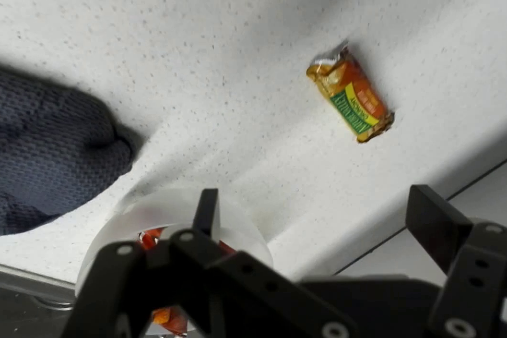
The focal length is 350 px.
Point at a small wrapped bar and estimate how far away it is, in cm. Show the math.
Position in the image: (354, 100)
Endpoints: (332, 105), (370, 81)
Apparent span = sqrt((370 - 332)^2 + (105 - 81)^2) = 45 px
Actual span: about 4.0 cm
Distance from the camera = focal length * actual span / apparent span = 350 * 4.0 / 45 = 31.1 cm
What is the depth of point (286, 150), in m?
0.375
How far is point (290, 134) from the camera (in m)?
0.362
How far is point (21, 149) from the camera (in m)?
0.258
